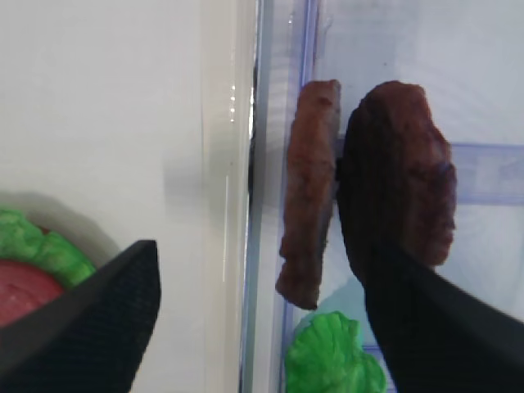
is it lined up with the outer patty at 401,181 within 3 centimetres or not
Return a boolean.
false
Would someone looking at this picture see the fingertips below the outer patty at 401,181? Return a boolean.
True.
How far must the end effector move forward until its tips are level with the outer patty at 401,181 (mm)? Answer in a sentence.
Depth-wise, along the approach, the outer patty at 401,181 lies in front of the fingers by 16 millimetres.
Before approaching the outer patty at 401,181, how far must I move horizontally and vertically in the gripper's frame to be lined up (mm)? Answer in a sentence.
To line the gripper up with the outer patty at 401,181 in its own frame, it should move 45 millimetres to the right and 21 millimetres up.
